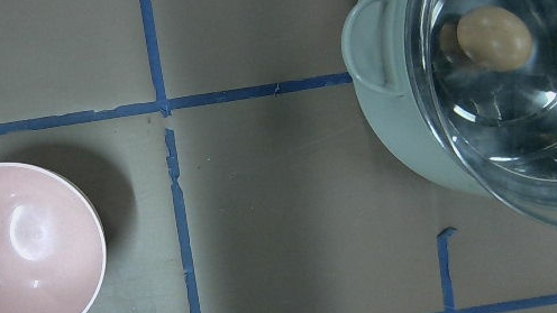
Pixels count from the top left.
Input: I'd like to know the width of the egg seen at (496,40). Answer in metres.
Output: 0.057 m
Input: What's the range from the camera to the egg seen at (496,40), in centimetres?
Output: 39.1 cm
